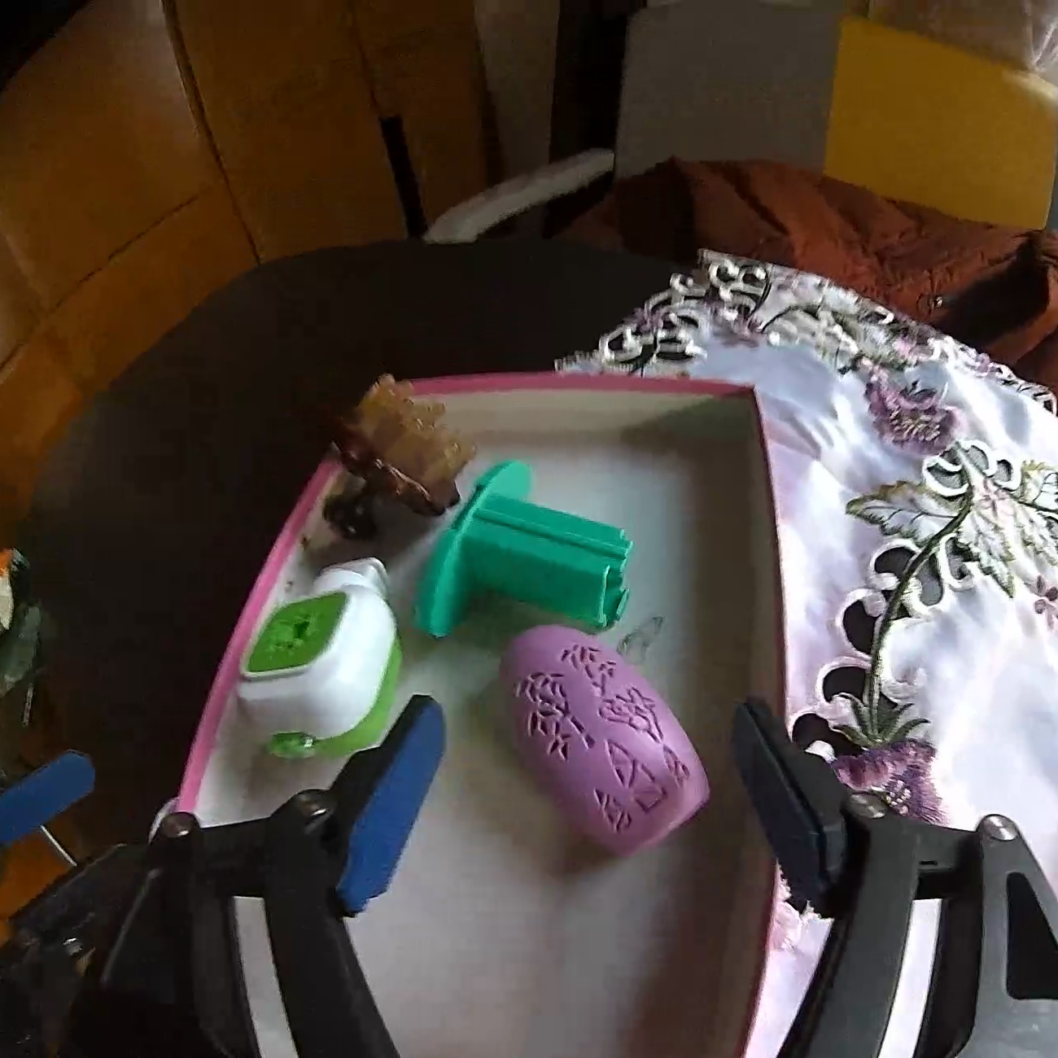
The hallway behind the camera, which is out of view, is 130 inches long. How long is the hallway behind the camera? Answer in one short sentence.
The hallway is 130 inches long.
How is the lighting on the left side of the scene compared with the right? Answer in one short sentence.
The left side is dim and shadowy, while the right side is brighter.
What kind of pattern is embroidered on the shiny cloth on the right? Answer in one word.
Floral
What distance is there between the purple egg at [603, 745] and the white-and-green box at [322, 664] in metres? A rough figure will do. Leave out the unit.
0.08
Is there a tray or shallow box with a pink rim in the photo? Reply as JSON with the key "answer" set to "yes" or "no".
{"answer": "yes"}
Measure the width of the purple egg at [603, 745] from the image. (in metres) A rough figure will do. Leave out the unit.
0.04
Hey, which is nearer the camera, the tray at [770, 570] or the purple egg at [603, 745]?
purple egg
